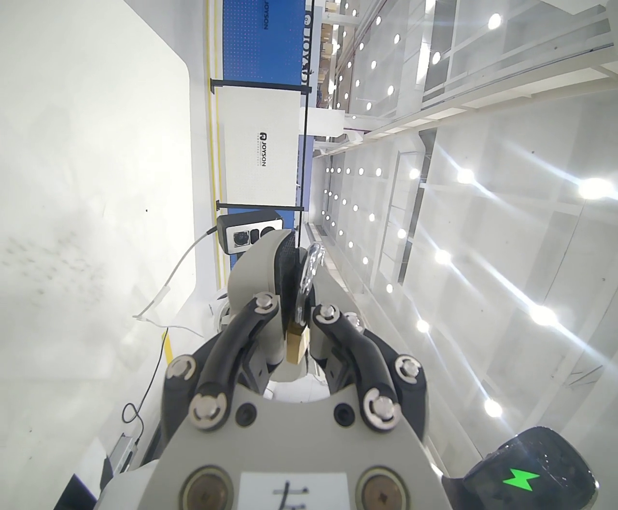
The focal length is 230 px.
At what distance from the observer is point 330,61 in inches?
299.40

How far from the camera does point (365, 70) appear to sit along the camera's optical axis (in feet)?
23.872

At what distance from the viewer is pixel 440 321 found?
5.314 metres

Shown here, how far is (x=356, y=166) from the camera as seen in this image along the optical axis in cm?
823.5

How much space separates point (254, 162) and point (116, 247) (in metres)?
2.715

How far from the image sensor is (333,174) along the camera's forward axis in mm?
8368

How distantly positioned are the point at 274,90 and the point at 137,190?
8.981 feet

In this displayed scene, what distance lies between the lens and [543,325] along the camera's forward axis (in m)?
3.552

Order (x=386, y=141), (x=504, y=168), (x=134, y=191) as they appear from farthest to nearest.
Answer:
1. (x=386, y=141)
2. (x=504, y=168)
3. (x=134, y=191)

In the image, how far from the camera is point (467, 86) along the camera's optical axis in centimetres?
444.2

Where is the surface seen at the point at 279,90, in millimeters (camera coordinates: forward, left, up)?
(2503, 233, 1826)

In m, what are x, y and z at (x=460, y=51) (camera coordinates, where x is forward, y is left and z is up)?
(4.460, -3.352, 4.266)

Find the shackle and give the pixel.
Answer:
(310, 271)

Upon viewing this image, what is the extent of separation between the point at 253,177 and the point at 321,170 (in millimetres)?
6008

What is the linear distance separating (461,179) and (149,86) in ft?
19.665

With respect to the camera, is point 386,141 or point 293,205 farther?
point 386,141

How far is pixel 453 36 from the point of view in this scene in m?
4.547

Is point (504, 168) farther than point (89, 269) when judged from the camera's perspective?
Yes
